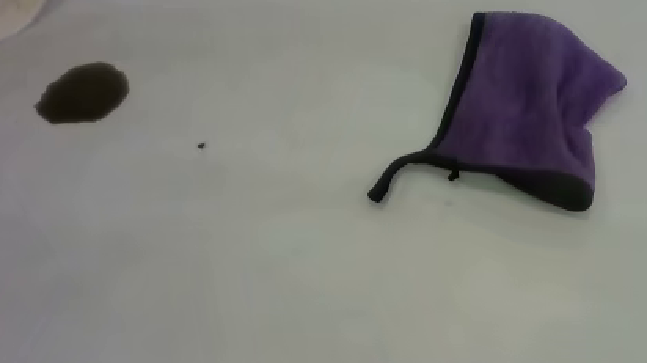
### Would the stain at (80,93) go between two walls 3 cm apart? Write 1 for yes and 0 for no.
0

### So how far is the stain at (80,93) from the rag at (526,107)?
269 mm

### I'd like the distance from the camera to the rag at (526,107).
571 mm

